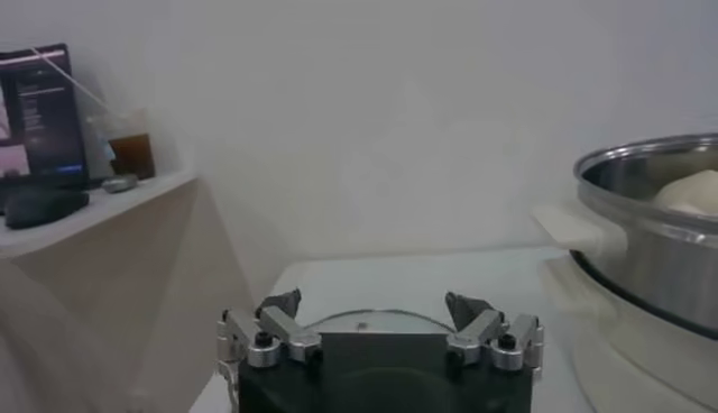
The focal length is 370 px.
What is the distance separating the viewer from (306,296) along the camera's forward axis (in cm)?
60.4

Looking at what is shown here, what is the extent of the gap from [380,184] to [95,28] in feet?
1.943

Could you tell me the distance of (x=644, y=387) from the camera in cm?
27.0

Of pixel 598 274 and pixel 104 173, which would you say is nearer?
pixel 598 274

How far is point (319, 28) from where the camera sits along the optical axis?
0.602 m

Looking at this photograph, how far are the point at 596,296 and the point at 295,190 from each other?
0.528 meters

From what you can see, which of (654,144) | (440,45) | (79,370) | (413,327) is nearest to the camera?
(654,144)

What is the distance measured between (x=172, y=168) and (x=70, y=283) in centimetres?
43.5

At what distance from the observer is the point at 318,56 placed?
0.617 m

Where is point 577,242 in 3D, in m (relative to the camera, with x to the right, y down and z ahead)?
(0.154, 0.025, 0.261)

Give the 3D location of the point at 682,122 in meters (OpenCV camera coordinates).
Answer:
(0.489, -0.129, 0.554)

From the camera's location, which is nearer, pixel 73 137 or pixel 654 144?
pixel 654 144

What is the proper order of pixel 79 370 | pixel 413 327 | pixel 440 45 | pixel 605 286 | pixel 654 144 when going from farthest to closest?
pixel 79 370 > pixel 440 45 > pixel 413 327 > pixel 654 144 > pixel 605 286

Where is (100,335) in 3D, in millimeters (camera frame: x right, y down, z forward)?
(-652, 316, 913)

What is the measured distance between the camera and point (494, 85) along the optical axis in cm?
58.4

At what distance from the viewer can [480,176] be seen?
634 millimetres

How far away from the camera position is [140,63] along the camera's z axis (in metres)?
0.672

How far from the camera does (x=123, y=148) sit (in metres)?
0.664

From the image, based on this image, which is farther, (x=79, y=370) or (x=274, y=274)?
(x=79, y=370)

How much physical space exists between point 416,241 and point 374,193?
0.121 m

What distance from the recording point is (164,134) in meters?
0.709

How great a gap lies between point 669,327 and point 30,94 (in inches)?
38.92

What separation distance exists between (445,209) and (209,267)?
512 millimetres
